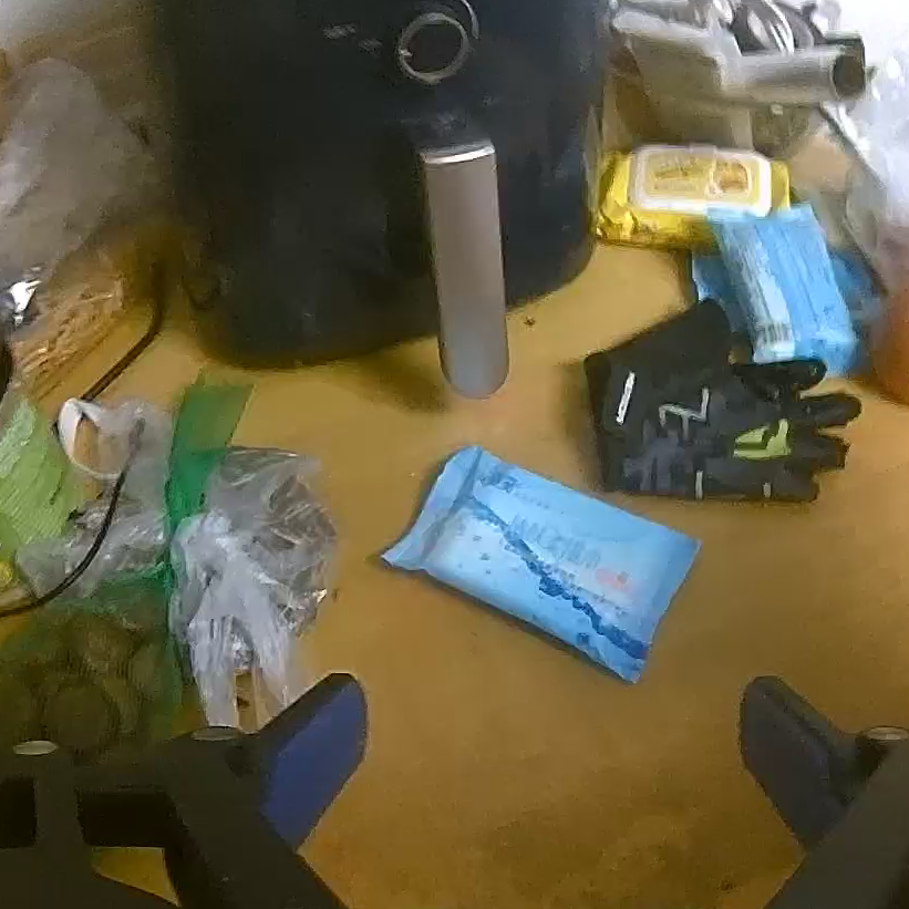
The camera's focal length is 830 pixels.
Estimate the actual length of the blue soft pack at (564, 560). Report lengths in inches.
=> Around 4.7 inches long.
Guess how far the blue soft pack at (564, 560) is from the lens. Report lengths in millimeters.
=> Somewhere near 352 millimeters.
